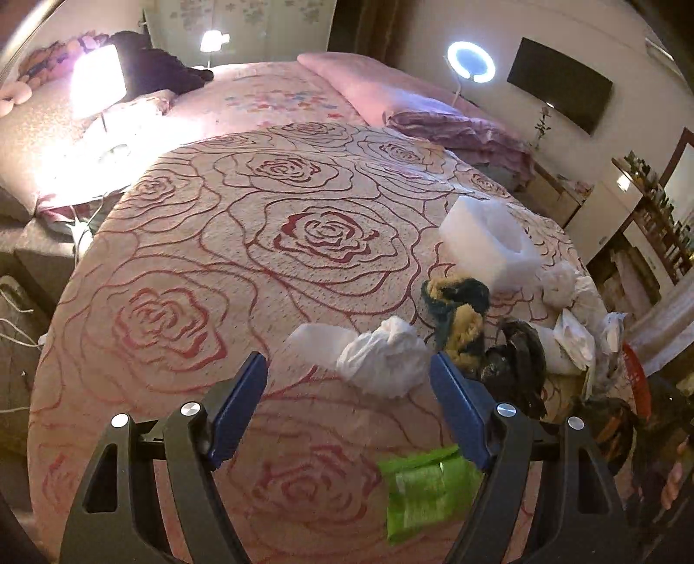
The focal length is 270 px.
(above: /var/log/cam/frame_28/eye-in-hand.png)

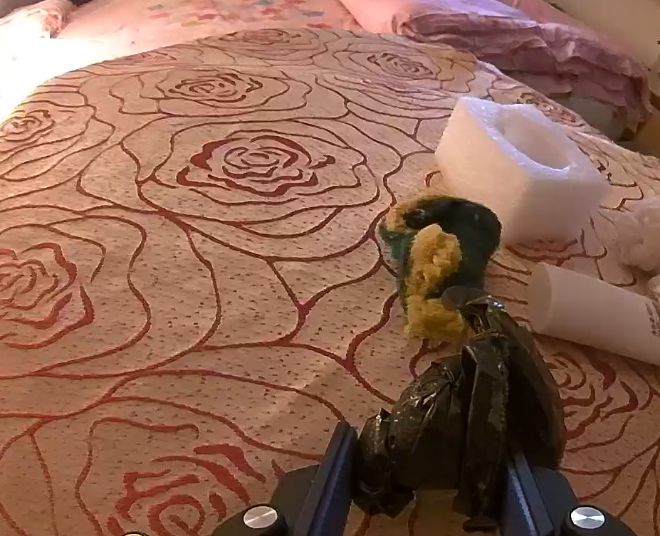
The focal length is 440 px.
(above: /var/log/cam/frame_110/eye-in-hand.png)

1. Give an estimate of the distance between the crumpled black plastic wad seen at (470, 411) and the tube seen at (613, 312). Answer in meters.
0.11 metres.
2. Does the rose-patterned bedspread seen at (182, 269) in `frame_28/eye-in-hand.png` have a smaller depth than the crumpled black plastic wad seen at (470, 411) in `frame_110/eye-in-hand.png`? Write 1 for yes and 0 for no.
0
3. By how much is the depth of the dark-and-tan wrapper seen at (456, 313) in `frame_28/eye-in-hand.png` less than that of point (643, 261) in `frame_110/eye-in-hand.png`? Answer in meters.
0.06 metres.
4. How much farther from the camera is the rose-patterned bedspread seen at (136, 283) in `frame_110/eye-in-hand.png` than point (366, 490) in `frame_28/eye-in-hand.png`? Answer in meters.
0.06 metres.
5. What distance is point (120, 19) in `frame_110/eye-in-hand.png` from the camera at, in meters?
0.88 metres.
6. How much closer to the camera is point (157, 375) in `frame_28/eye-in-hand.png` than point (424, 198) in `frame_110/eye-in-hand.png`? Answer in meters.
0.06 metres.
